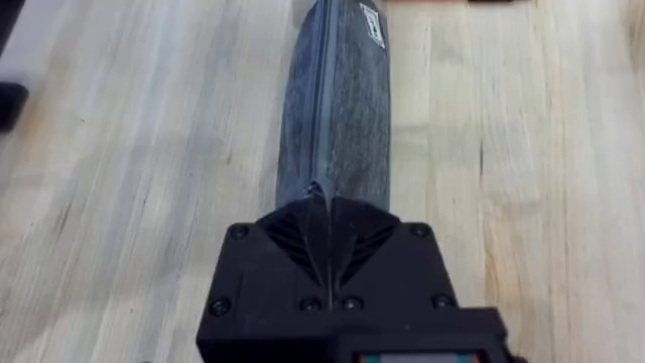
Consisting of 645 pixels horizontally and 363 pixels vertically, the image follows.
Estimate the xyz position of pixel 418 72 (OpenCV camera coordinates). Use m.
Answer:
(0.083, -0.094, 0.334)

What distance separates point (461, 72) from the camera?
333 mm

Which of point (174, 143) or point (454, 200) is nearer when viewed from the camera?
point (454, 200)

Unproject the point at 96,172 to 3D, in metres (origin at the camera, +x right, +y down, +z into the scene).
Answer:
(-0.194, -0.003, 0.310)

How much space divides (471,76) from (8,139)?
412mm

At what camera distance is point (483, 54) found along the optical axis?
13.30 inches

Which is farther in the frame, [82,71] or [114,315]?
[82,71]

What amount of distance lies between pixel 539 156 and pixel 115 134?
36.2 cm

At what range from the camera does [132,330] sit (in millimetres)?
271

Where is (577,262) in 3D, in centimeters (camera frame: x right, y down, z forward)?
(19.0, 6.6, 27.9)

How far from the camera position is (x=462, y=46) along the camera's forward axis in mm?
341

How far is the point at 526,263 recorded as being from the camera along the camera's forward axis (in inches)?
11.01

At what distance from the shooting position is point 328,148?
22.5 cm

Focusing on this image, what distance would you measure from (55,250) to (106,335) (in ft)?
0.265

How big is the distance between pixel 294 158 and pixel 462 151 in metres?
0.155

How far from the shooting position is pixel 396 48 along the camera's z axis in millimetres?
342

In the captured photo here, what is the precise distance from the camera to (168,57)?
34.5cm

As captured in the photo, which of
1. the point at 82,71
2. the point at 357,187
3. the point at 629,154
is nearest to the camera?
the point at 357,187

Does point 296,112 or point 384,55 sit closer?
point 296,112

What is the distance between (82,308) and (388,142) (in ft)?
0.856

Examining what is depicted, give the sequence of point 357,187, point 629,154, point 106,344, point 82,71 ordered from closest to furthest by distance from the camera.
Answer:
point 357,187 → point 106,344 → point 629,154 → point 82,71

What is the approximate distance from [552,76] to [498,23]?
0.070m

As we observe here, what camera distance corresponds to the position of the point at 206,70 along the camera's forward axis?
33.9 cm
